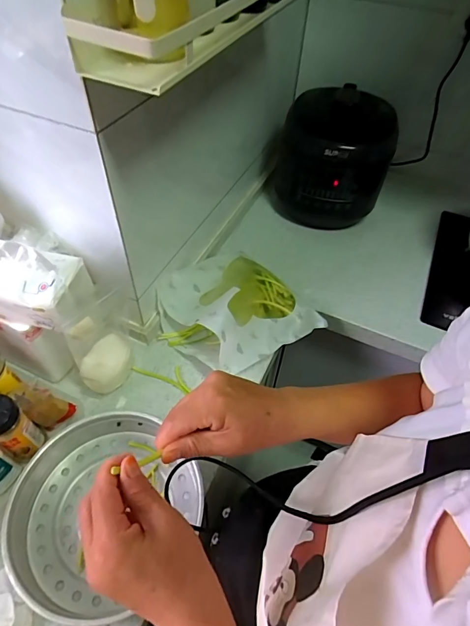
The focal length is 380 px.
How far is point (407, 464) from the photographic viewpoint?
26.7 centimetres

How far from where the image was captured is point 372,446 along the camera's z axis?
0.311 meters

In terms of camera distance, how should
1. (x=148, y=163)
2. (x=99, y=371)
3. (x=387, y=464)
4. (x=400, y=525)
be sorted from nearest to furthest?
(x=400, y=525), (x=387, y=464), (x=99, y=371), (x=148, y=163)

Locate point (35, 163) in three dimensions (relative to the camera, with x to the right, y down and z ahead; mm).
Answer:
(-289, -217, 557)

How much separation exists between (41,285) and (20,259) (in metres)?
0.045

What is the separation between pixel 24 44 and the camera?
1.323 feet

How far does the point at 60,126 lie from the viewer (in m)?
0.471

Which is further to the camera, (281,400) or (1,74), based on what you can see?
(1,74)

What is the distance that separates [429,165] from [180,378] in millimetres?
899

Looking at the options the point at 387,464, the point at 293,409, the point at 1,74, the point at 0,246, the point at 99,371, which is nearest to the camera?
the point at 387,464

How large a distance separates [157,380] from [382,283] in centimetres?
56.5

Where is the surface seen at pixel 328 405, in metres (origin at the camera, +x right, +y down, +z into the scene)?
(0.087, 0.085, 0.355)

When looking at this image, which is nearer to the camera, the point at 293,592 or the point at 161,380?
the point at 293,592

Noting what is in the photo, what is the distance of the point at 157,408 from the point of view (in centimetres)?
67.6

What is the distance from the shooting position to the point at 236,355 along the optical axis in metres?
0.683

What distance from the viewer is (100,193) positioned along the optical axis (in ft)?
1.782

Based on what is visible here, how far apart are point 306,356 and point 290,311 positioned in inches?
10.98

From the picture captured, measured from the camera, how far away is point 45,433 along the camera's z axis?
631 millimetres

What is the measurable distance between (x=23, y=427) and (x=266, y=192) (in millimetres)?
856

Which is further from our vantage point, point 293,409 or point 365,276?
point 365,276

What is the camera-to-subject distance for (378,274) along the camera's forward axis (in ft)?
3.043

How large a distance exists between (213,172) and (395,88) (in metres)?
0.557

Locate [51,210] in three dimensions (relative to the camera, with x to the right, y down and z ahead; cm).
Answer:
(-30.5, -17.0, 63.9)
